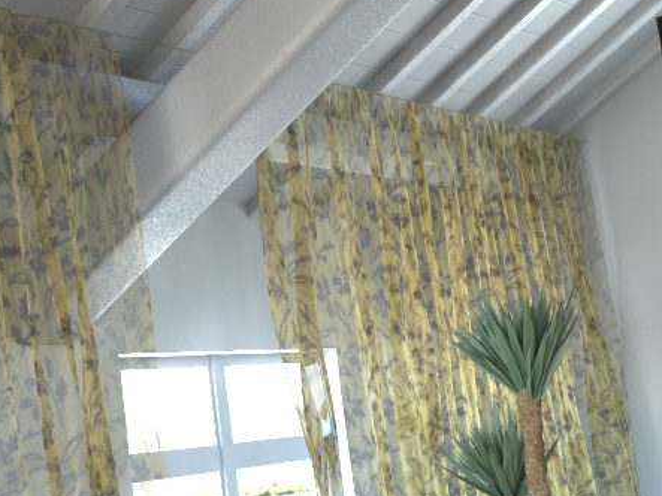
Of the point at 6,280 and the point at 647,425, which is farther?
the point at 6,280

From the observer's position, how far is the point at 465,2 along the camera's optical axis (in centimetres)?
552

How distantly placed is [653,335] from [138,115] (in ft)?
11.1

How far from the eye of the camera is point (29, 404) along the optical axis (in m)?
9.10

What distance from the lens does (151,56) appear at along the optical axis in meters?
4.80

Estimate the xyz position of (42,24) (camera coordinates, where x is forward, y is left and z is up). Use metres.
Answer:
(9.39, 2.07, 1.61)

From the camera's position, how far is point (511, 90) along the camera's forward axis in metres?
6.40

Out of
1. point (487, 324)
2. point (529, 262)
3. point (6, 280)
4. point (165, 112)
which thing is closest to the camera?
point (487, 324)

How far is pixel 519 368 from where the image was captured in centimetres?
397

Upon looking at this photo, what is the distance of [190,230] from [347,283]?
5678 millimetres

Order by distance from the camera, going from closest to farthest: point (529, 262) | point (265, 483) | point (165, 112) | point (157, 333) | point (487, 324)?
point (487, 324)
point (165, 112)
point (157, 333)
point (265, 483)
point (529, 262)

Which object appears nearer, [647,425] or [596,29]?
[596,29]

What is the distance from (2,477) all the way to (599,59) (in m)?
4.86

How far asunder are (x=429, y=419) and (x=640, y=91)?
391 inches

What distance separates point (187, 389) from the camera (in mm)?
5850

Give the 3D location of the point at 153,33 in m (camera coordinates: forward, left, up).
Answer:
(4.71, 0.64, 0.77)

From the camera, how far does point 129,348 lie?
966cm

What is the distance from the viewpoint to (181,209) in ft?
15.3

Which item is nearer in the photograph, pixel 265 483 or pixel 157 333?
pixel 157 333

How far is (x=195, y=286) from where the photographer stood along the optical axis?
578 centimetres

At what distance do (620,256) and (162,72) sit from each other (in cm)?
313

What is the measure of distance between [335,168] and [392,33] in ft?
34.0

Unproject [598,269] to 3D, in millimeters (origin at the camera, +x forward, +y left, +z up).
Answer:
(14385, -2839, -230)
